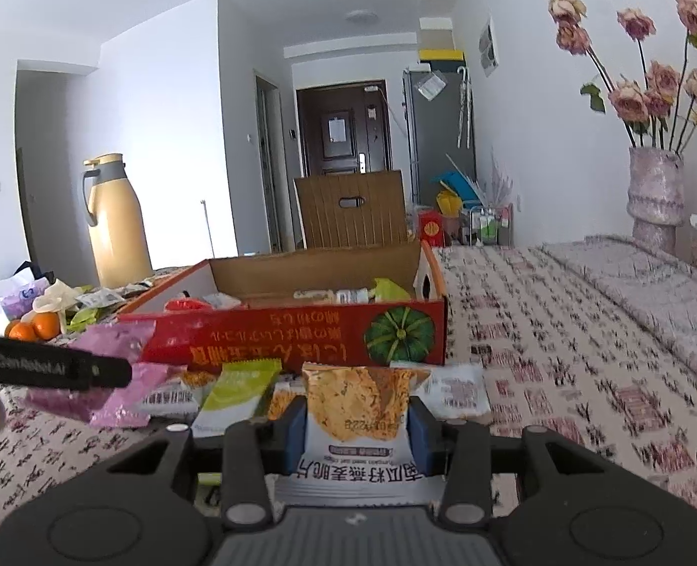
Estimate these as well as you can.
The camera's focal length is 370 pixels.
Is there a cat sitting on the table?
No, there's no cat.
The spot at (x=507, y=24) is how far from the camera? Answer in inches. Tell me briefly.
I'd say 58.6 inches.
depth from camera for the spot at (x=171, y=434)
Answer in inches. Tell me briefly.
About 3.1 inches from the camera.
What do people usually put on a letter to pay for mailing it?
A postage stamp
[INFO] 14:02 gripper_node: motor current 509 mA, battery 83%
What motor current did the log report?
509 mA
Find the depth of the spot at (x=525, y=451). Answer in inches. Tell me briefly.
Roughly 2.9 inches from the viewpoint.
Where along the depth axis is the orange cracker packet at (x=356, y=406), counting from the camera? Answer in inches. Tell me briefly.
Roughly 5.3 inches from the viewpoint.
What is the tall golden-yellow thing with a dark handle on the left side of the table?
It looks like a thermos jug.
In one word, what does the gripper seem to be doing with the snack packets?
Sorting
